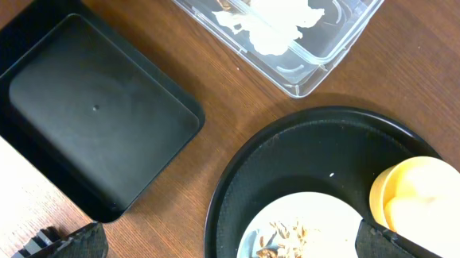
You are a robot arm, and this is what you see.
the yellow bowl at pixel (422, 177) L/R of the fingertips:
Right.
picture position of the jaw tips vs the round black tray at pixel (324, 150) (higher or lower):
Lower.
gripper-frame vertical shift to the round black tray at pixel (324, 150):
Down: 9.7 cm.
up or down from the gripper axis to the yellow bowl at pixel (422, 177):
Down.
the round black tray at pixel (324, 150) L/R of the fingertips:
Right.
